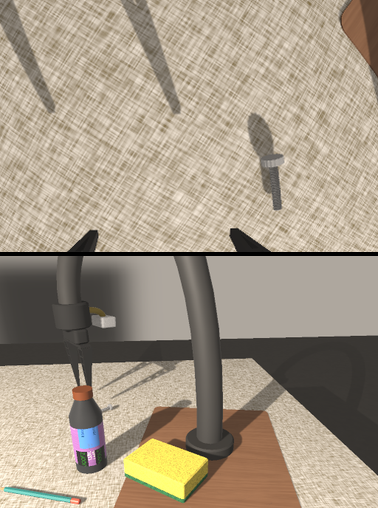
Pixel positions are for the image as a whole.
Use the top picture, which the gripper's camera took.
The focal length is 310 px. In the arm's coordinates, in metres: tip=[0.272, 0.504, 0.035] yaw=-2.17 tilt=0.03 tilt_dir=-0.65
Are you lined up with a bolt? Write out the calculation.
Bolt: pixel (273, 178)
Where the gripper would land: (161, 211)
Error right in the image ≈ 0.067 m
Error up in the image ≈ 0.022 m
Image right, in the arm's axes = (cos(yaw), sin(yaw)) = (cos(-2.17), sin(-2.17)) = (-0.564, -0.826)
Image up, in the arm's axes = (-sin(yaw), cos(yaw)) = (0.826, -0.564)
Move = error right · image right + error up · image up = 0.067 · (-0.564, -0.826) + 0.022 · (0.826, -0.564) = (-0.020, -0.068) m
Target = tip + move = (0.272, 0.504) + (-0.020, -0.068) = (0.252, 0.436) m
Length of the move = √((-0.020)² + (-0.068)²) = 0.071 m
Lined up (within 0.02 m)? 0.071 ≥ 0.02, so no
